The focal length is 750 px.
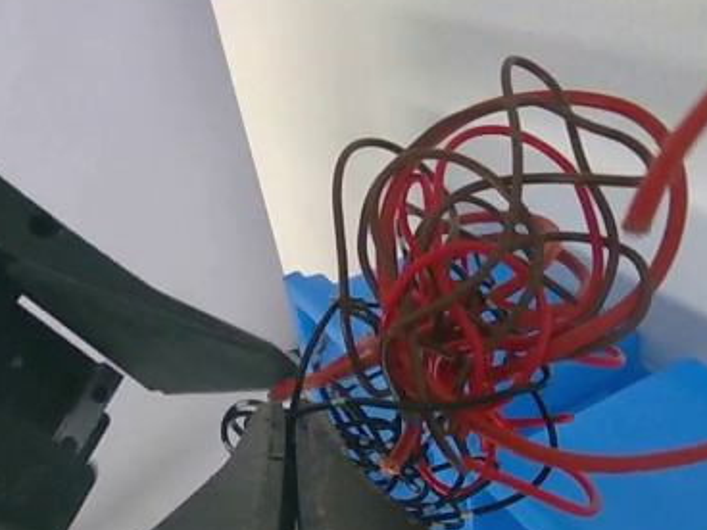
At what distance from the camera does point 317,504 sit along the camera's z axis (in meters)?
0.089

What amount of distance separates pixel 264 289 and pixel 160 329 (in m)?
0.712

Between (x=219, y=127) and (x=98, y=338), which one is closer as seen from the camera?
(x=98, y=338)

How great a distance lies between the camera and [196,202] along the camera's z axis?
0.822 m

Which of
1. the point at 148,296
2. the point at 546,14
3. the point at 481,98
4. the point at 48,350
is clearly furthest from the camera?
the point at 481,98

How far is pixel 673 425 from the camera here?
0.932 ft

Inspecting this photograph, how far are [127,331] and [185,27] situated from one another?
626 millimetres

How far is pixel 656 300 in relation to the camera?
323 mm

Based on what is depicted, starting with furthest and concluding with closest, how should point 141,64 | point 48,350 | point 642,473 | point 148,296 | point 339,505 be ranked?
point 141,64 → point 642,473 → point 48,350 → point 148,296 → point 339,505

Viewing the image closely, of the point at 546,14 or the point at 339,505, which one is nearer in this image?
the point at 339,505

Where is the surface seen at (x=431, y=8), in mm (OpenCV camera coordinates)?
(38, -128, 390)

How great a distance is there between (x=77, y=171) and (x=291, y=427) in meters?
0.692

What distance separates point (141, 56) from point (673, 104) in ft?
1.928

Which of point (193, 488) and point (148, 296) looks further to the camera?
point (193, 488)

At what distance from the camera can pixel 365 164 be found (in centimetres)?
53.0

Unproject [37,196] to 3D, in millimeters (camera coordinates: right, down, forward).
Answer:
(-318, -68, 737)

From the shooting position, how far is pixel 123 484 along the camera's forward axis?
0.888 meters

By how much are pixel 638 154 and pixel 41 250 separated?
0.727ft

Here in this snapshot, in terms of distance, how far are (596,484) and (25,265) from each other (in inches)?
7.83

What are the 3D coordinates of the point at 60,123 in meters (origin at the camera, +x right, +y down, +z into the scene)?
(-0.288, -0.138, 0.727)

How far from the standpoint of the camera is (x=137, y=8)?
730 mm

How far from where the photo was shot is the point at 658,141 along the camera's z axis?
28.6cm

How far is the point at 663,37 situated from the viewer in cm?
27.3
